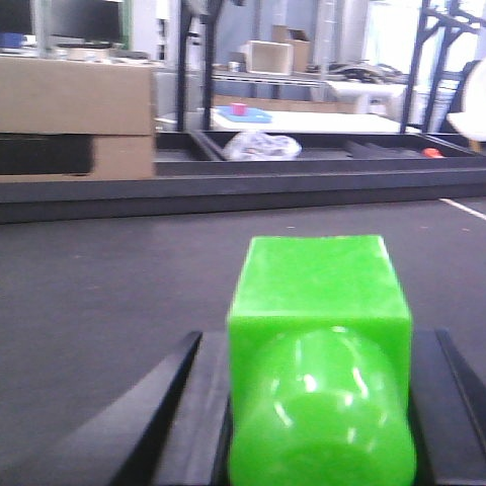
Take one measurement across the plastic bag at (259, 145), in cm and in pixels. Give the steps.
Real size ≈ 26.1 cm
Edges: (226, 146), (299, 144)
Apparent size = √((299 − 226)² + (146 − 144)²) = 73 px
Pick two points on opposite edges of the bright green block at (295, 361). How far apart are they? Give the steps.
Real size ≈ 3.2 cm
Edges: (230, 362), (409, 360)
Apparent size = √((409 − 230)² + (362 − 360)²) = 179 px
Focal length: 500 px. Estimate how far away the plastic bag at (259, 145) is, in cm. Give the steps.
Distance from the camera = focal length × real size ÷ apparent size = 500 × 26.1 ÷ 73 = 178.8 cm
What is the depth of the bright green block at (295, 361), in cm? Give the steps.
Distance from the camera = focal length × real size ÷ apparent size = 500 × 3.2 ÷ 179 = 8.9 cm
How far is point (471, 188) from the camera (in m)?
1.31
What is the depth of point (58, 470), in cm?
6.8
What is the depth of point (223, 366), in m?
0.11
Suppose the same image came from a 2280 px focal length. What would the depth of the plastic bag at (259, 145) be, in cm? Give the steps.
Distance from the camera = focal length × real size ÷ apparent size = 2280 × 26.1 ÷ 73 = 815.2 cm
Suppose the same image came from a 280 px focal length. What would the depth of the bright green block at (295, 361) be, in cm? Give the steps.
Distance from the camera = focal length × real size ÷ apparent size = 280 × 3.2 ÷ 179 = 5.0 cm
